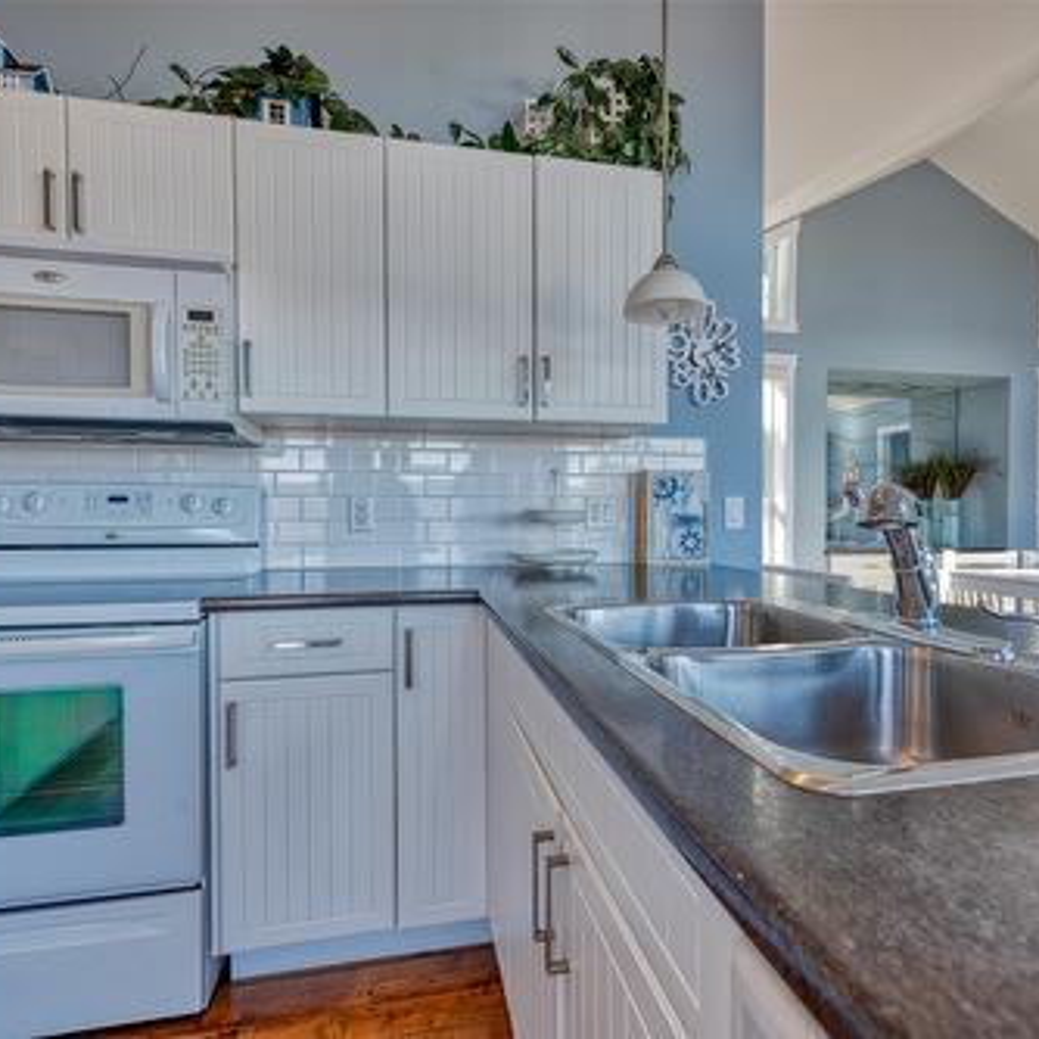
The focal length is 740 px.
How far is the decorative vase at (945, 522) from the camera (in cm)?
554.9
